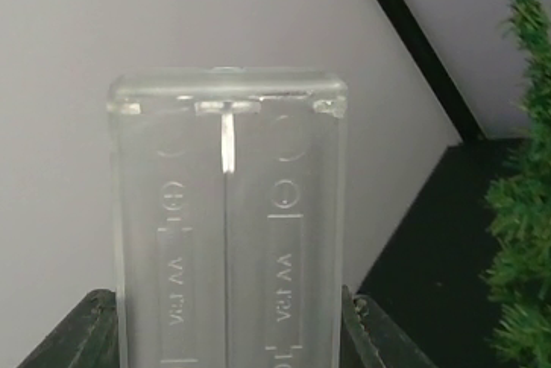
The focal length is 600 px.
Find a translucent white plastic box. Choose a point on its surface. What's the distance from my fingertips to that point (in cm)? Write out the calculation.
Where the fingertips would meet: pixel (236, 325), depth ≈ 9.6 cm
Translucent white plastic box: pixel (228, 155), depth ≈ 8.1 cm
Forward = object depth − fingertip depth = 8.1 − 9.6 = -1.5 cm
Right of the fingertips ≈ -0.1 cm
Down from the fingertips ≈ -2.8 cm
Total distance = √(forward² + right² + down²) = √((-1.5)² + (-0.1)² + (-2.8)²) = 3.2 cm
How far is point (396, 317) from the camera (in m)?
0.876
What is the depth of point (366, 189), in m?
1.008
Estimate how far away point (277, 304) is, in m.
0.084
